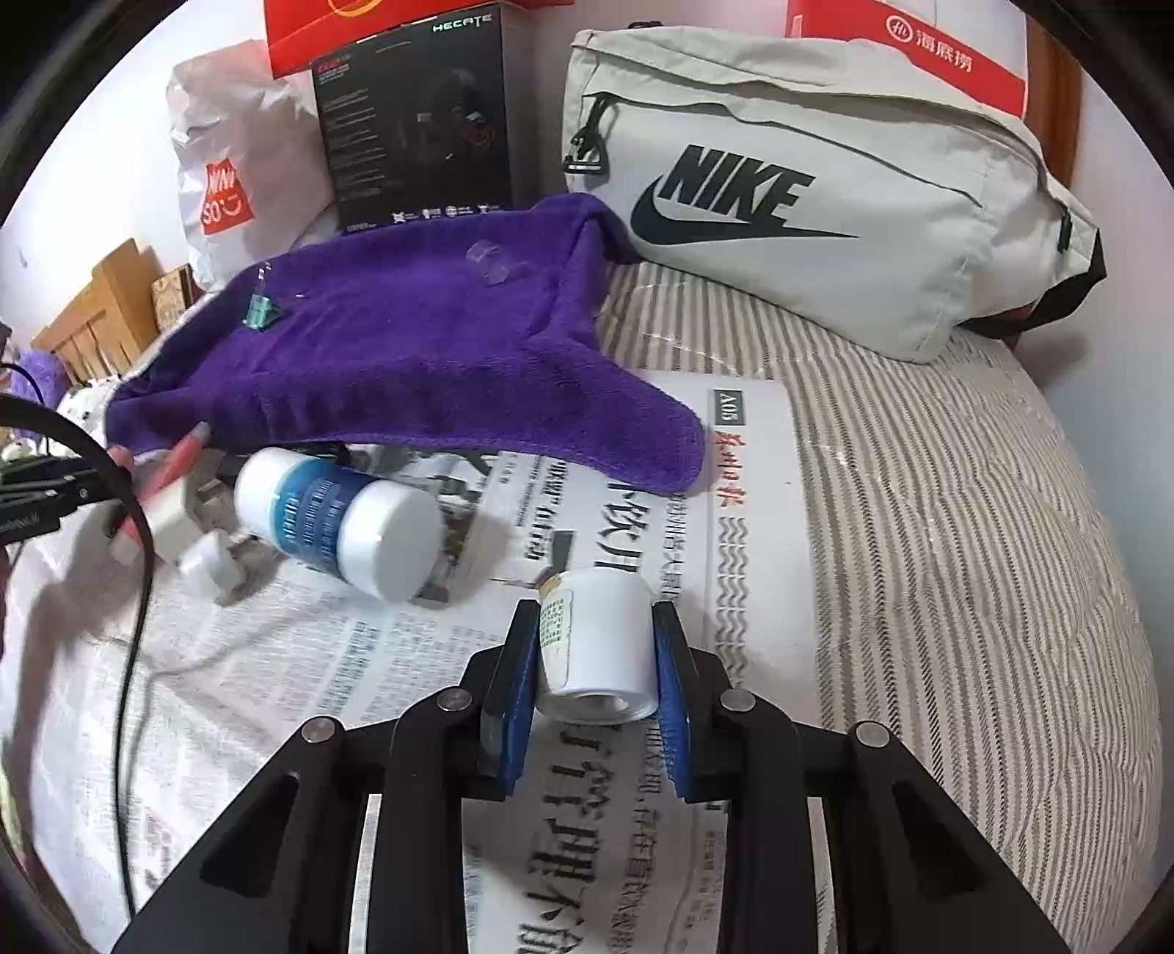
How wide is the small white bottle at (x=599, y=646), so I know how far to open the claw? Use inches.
1.0 inches, roughly.
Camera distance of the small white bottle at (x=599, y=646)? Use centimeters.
I'd say 9.4 centimeters.
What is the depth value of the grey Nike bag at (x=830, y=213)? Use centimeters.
18.7 centimeters or so.
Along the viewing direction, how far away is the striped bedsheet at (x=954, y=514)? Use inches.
It's 6.0 inches away.
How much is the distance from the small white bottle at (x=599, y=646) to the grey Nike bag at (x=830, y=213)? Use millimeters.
About 246 millimeters.
